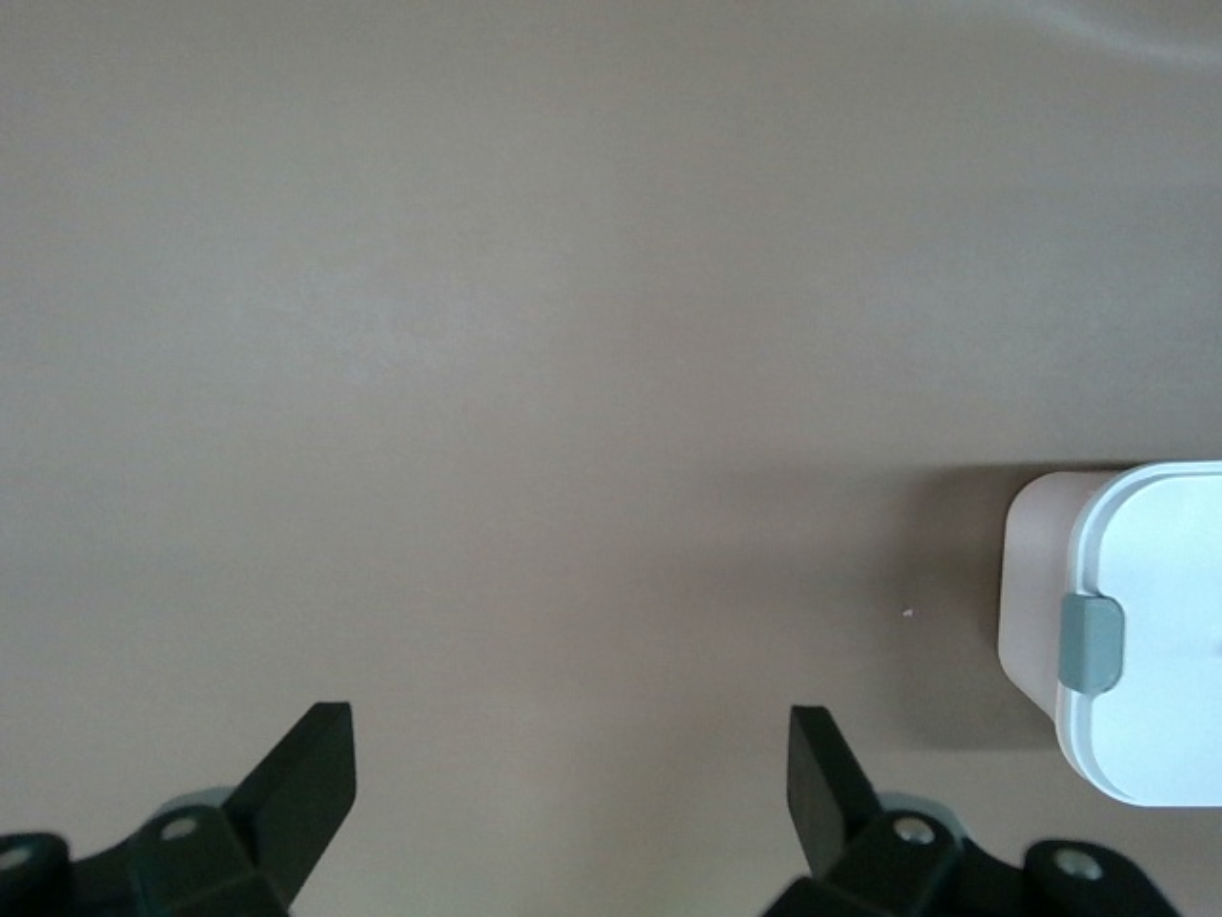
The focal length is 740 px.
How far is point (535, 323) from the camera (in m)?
0.609
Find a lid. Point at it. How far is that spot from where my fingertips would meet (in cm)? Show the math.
Where the fingertips would meet: pixel (570, 746), depth ≈ 16.4 cm
Lid: pixel (1138, 696), depth ≈ 49.4 cm
Forward = object depth - fingertip depth = 49.4 - 16.4 = 33.0 cm
Right of the fingertips ≈ 36.2 cm
Down from the fingertips ≈ 9.3 cm
Total distance = √(forward² + right² + down²) = √(33.0² + 36.2² + 9.3²) = 49.9 cm
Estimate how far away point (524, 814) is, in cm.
66.2
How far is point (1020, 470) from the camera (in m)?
0.633
